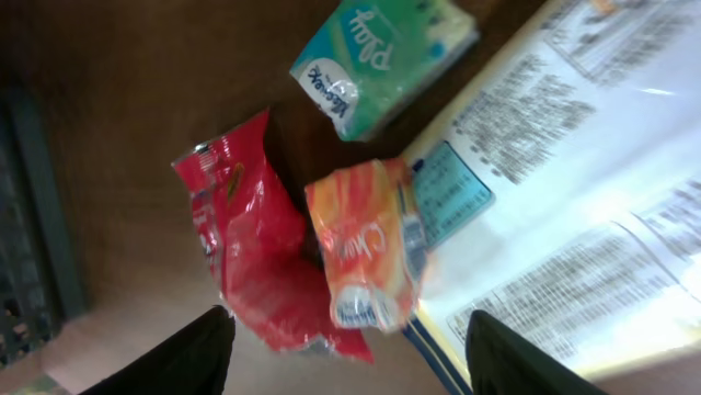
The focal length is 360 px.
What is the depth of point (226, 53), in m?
0.243
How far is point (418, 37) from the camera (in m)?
0.143
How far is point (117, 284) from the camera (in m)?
0.432
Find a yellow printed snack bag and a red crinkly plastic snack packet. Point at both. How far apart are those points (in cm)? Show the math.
Yellow printed snack bag: at (368, 228), depth: about 15.1 cm
Red crinkly plastic snack packet: at (246, 218), depth: about 19.3 cm
Gap in the image plane: about 6.3 cm
Depth gap = 19.3 - 15.1 = 4.2 cm
Distance = sqrt(gap in the image plane^2 + depth gap^2) = sqrt(6.3^2 + 4.2^2) = 7.6 cm
